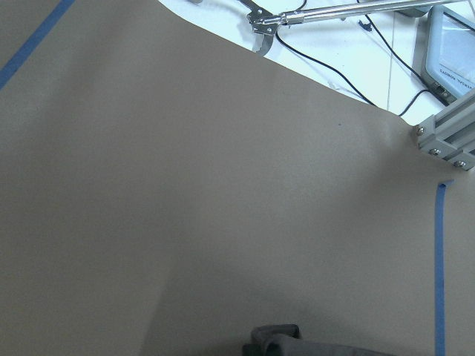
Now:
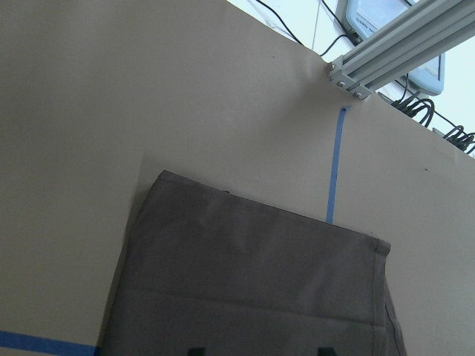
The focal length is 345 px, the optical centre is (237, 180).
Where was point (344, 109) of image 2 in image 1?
[442, 185]
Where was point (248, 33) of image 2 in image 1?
[305, 98]
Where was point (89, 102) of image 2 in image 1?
[95, 201]
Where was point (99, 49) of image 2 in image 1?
[116, 133]
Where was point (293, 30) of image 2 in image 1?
[362, 90]
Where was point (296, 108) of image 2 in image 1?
[375, 189]
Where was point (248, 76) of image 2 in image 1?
[307, 151]
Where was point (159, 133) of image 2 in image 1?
[185, 236]
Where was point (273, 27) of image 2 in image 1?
[338, 88]
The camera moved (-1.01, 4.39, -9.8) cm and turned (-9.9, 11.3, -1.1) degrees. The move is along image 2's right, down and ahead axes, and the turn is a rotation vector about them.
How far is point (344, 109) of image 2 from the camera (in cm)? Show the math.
In image 1: (442, 185)
Lens distortion: small
With the camera's turn undone = (442, 185) rotated by (9.9, -11.3, 1.1) degrees = (361, 130)
Shift in y = 130 - 109 = 21 px
Pixels from centre = 130 - 180 = -50 px
Depth = (focal length * move down - pixels from centre * move ahead) / shift = (345 * 4.39 - (-50) * (-9.8)) / 21 = (1514.55 - 490) / 21 = 1024.55 / 21 = 48.8 cm
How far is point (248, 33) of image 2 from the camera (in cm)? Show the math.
In image 1: (305, 98)
Lens distortion: small
With the camera's turn undone = (305, 98) rotated by (9.9, -11.3, 1.1) degrees = (240, 35)
Shift in x = 240 - 248 = -8 px, too small to triangulate
Depth by eye ≈ 43.4 cm
